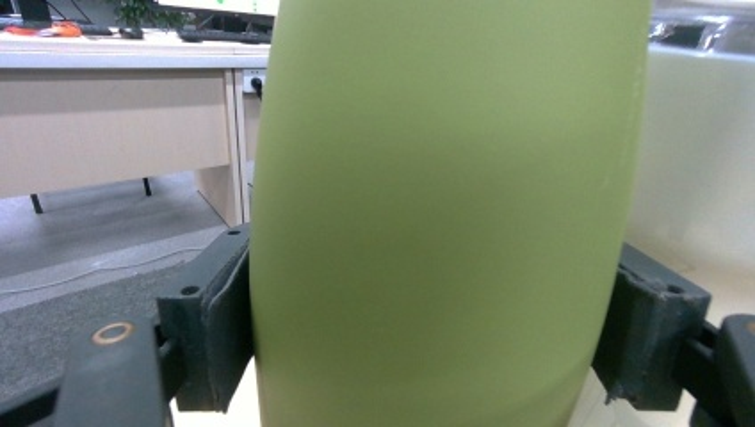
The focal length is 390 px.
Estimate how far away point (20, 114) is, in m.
1.038
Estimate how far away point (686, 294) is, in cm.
6.7
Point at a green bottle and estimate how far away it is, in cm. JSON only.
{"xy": [449, 130], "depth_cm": 5.1}
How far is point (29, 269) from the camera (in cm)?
132.5
